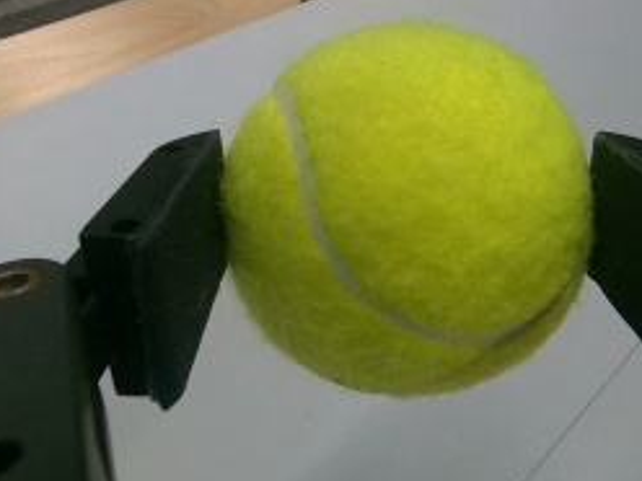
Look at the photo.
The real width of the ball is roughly 67 mm.
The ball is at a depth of 88 mm.
